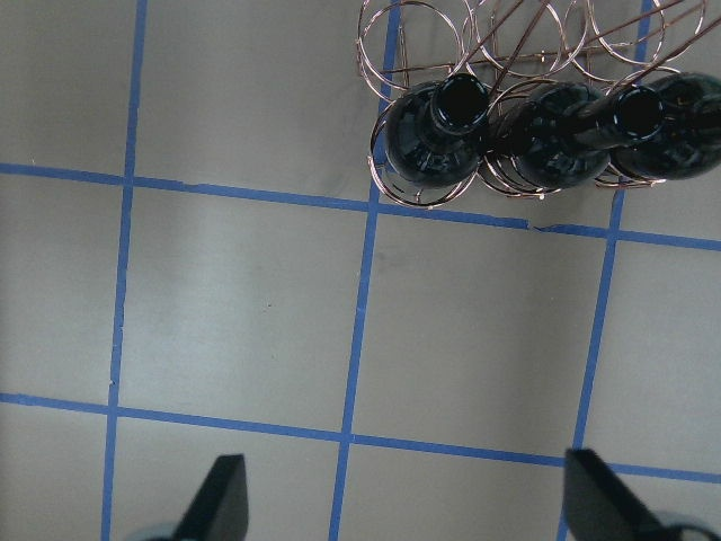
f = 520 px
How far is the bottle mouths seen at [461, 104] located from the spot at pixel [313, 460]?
16.3 in.
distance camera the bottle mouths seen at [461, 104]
10.1 in.
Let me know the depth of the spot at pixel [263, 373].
21.0 in.
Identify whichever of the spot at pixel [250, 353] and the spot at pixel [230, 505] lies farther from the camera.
The spot at pixel [250, 353].
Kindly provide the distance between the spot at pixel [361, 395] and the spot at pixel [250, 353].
4.8 in.
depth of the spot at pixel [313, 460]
21.4 in.
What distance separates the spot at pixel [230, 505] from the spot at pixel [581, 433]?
19.3 in.
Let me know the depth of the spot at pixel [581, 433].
21.0 in.
